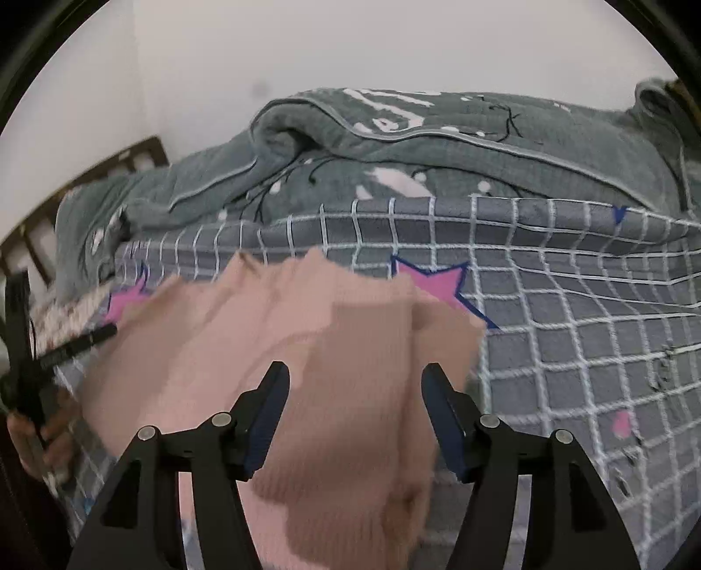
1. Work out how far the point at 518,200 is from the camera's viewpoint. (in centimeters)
About 22.5 centimeters
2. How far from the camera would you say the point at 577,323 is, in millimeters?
About 173 millimeters
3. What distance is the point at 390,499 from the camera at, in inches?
About 4.2 inches
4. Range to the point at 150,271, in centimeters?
About 38.2 centimeters
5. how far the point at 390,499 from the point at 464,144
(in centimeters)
About 33.4 centimeters
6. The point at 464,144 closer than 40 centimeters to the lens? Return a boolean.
True
